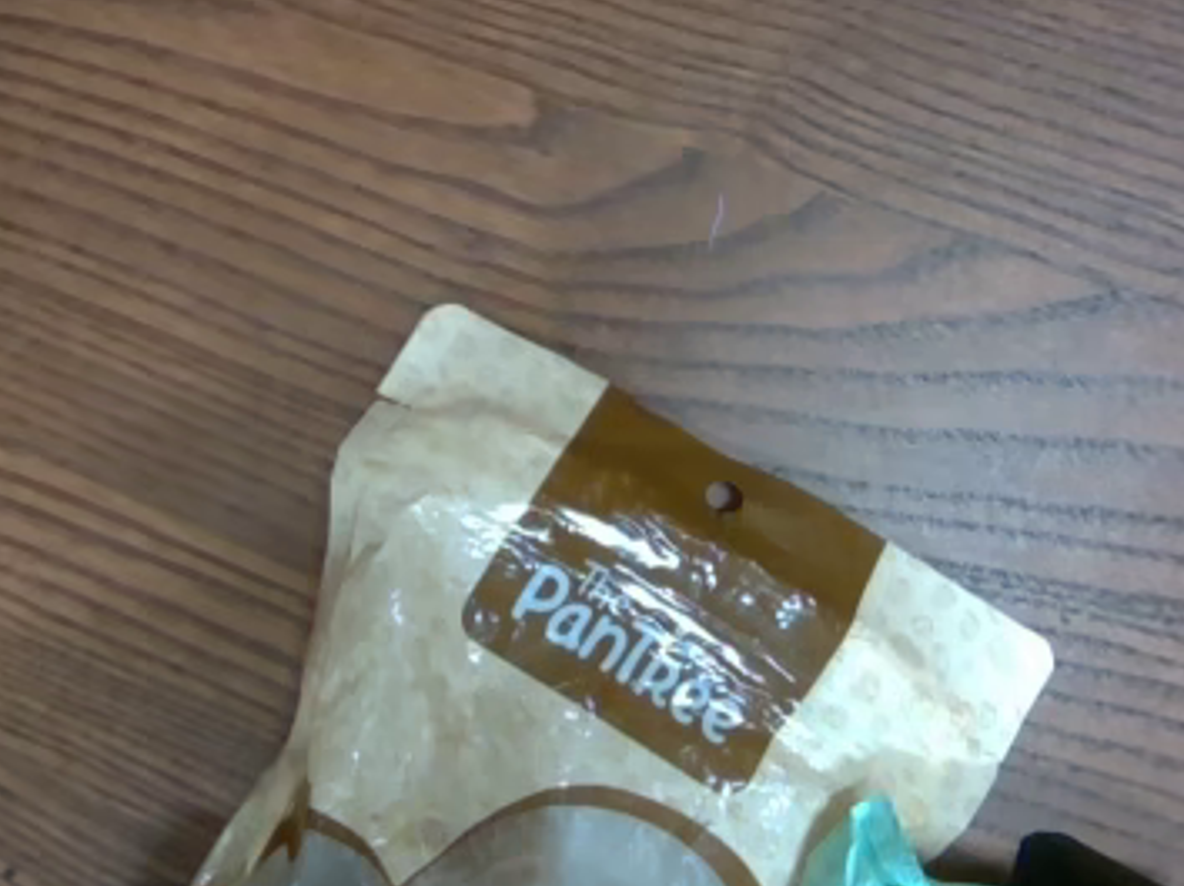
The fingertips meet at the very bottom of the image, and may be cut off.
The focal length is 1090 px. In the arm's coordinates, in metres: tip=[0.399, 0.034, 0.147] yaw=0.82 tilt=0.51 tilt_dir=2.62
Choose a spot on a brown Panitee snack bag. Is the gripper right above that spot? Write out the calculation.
Brown Panitee snack bag: at (637, 663)
Where the gripper would land: (548, 688)
Offset right in the picture: about 0.018 m
Offset up in the picture: about 0.006 m
Picture right, in the arm's axes = (cos(yaw), sin(yaw)) = (cos(0.82), sin(0.82)) = (0.682, 0.731)
Picture up, in the arm's axes = (-sin(yaw), cos(yaw)) = (-0.731, 0.682)
Move = offset right * picture right + offset up * picture up = 0.018 * (0.682, 0.731) + 0.006 * (-0.731, 0.682) = (0.008, 0.017) m
Goal = tip + move = (0.399, 0.034) + (0.008, 0.017) = (0.407, 0.051) m
Length of the move = sqrt(0.008^2 + 0.017^2) = 0.019 m
Lined up (within 0.02 m)? 0.019 < 0.02, so yes
